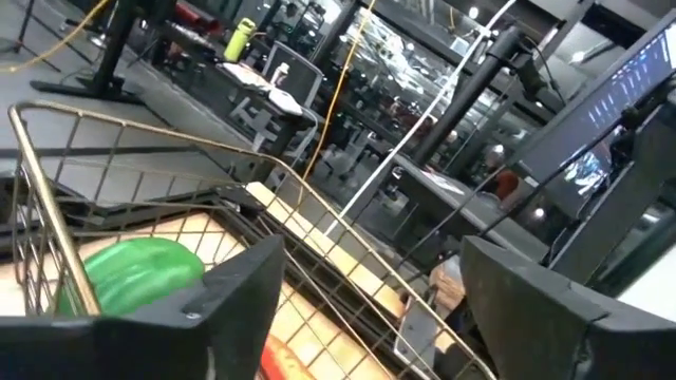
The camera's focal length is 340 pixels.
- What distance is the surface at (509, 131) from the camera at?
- Approx. 3.21 m.
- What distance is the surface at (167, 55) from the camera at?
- Approx. 3.39 m.
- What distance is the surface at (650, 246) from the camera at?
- Approx. 2.77 m.
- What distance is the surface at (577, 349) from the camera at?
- Approx. 0.06 m.
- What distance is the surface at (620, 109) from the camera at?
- Approx. 0.69 m.
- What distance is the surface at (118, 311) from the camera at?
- Approx. 0.19 m.
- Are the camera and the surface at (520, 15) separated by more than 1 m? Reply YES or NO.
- YES.
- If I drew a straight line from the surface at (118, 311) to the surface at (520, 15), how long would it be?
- Approx. 3.28 m.
